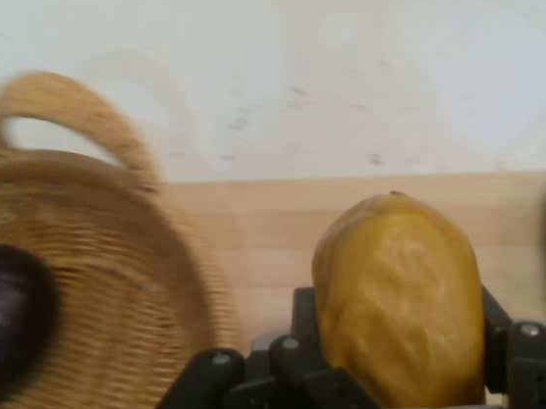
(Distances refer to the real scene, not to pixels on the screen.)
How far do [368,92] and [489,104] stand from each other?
73 millimetres

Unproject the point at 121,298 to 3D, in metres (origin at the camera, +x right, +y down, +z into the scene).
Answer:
(-0.088, 0.055, 0.346)

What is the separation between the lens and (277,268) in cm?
34.4

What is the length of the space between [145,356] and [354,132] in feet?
0.60

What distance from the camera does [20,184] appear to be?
354mm

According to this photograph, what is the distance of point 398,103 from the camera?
1.228ft

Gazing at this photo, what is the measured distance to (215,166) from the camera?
38.3cm

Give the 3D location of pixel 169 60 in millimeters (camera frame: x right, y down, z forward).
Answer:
(-72, -101, 420)

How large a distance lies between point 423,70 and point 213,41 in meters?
0.14

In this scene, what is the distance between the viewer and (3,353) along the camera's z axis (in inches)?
11.99

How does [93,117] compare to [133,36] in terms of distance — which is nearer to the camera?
[93,117]

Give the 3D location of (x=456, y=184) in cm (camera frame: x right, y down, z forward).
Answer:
(10.6, -1.1, 34.4)

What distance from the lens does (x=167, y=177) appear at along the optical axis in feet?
1.27

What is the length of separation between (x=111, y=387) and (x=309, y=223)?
14.4cm

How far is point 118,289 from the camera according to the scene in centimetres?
34.9

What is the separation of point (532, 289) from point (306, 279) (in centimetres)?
12.0

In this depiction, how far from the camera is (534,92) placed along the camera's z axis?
36.0 cm

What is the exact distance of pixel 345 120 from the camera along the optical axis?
1.237 feet

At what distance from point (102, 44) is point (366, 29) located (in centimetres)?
19.0
